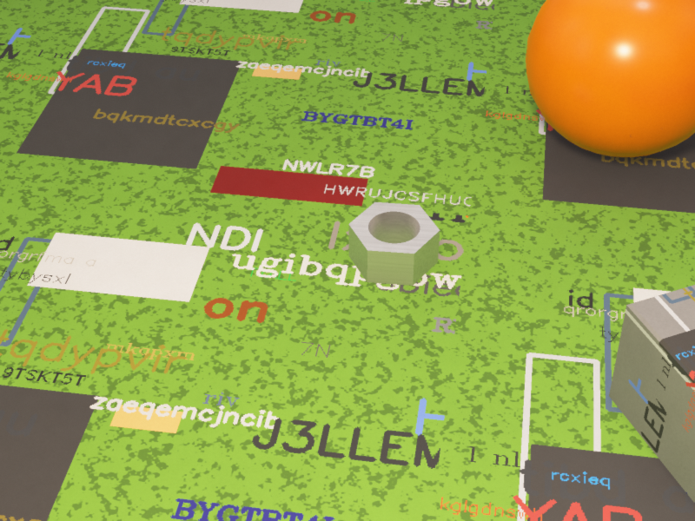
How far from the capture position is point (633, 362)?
33.8 cm

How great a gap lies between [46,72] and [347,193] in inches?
5.81

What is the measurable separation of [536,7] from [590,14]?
0.429 feet

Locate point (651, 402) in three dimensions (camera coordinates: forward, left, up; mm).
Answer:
(334, -83, -39)

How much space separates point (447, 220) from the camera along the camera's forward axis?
0.422 m

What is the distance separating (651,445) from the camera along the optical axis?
0.340 m

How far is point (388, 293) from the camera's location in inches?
15.45

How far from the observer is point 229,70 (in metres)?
0.499

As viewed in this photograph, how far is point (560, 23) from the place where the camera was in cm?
42.0

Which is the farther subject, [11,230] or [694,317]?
[11,230]

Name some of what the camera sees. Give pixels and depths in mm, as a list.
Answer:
- nut [393,256]: 388 mm

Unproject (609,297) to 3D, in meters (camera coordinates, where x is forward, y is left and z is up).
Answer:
(0.391, -0.084, -0.012)

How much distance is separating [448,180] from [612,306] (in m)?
0.083

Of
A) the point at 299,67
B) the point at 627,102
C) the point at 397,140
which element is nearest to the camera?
the point at 627,102

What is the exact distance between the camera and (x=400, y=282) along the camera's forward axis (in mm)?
395

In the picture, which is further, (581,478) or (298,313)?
(298,313)

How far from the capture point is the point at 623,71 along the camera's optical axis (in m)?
0.408

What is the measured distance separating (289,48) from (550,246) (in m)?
0.161
